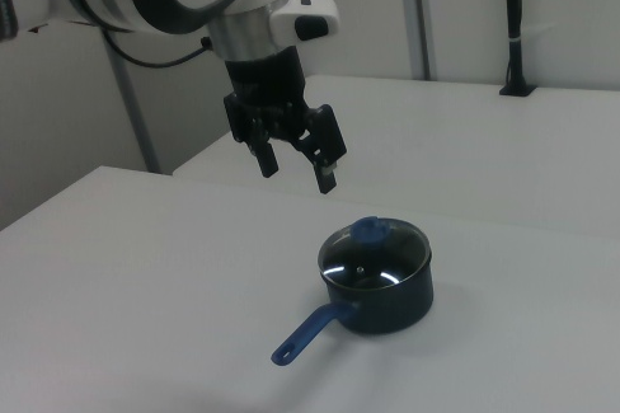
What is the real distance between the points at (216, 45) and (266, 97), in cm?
6.9
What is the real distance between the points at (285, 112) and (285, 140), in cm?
3.9
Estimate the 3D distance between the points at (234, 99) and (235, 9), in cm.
15.2
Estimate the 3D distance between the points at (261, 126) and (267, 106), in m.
0.050
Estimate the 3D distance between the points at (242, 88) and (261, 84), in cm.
2.3
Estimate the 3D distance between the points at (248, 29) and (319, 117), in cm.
11.2
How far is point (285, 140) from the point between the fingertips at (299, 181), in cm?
6.4
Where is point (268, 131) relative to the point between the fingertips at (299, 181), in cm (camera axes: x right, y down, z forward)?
-2.8, -5.1, -4.2
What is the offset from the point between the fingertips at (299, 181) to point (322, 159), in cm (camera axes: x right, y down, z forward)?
3.3, -1.8, -6.1
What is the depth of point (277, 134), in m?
0.849
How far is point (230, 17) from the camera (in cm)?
73.4
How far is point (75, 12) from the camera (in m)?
0.705
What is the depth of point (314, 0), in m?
0.782
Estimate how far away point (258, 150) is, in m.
0.896
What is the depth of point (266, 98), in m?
0.793
